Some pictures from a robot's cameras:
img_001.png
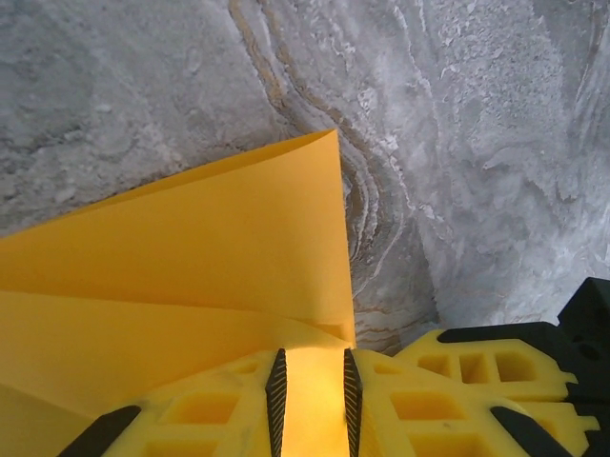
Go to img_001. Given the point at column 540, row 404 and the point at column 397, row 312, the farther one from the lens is the point at column 397, row 312.
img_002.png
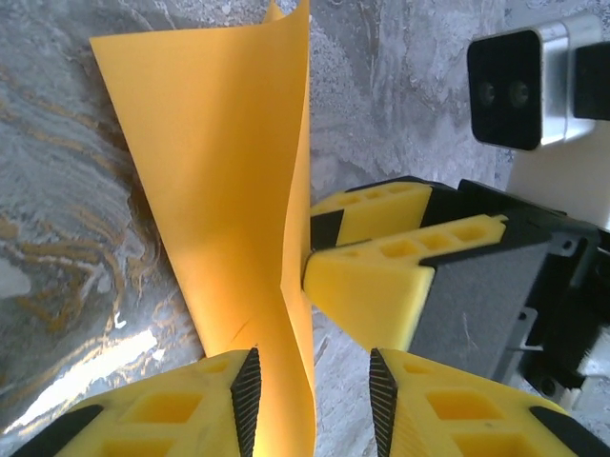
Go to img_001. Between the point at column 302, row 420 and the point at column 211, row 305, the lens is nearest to the point at column 211, row 305.
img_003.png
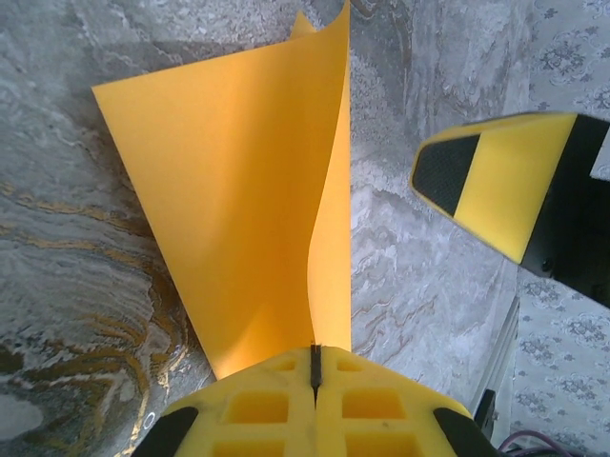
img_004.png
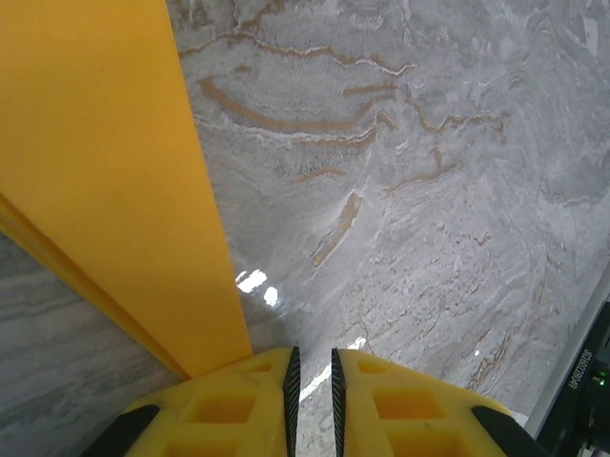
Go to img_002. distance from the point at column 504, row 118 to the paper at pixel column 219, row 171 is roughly 0.107 metres
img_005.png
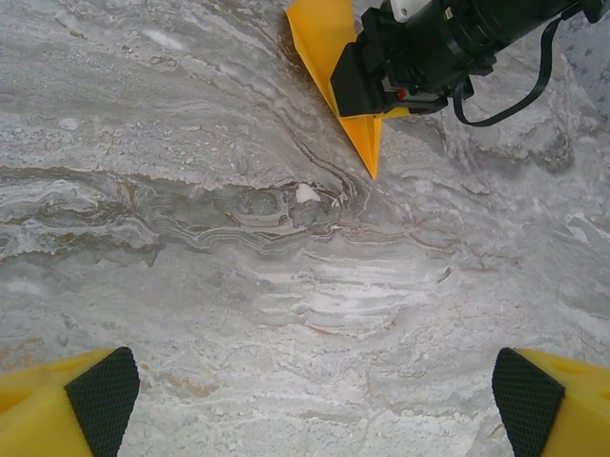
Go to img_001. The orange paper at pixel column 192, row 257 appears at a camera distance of 0.074 metres.
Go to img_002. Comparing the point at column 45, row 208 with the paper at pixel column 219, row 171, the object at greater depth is the paper at pixel column 219, row 171.
